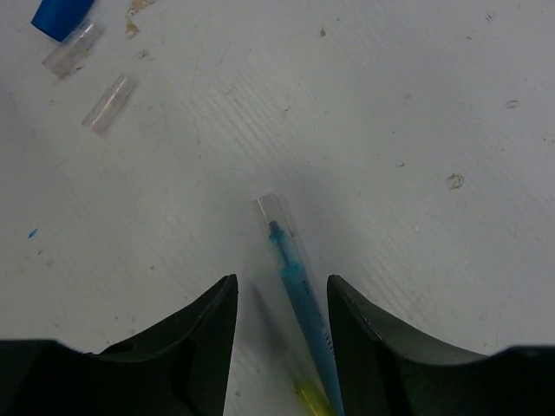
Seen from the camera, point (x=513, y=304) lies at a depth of 160 mm.
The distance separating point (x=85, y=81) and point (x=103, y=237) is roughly 83 mm.
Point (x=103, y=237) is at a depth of 174 mm.
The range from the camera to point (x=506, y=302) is 161 mm.
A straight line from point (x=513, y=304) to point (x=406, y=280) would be 52 mm long.
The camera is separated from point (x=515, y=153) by 162 mm.
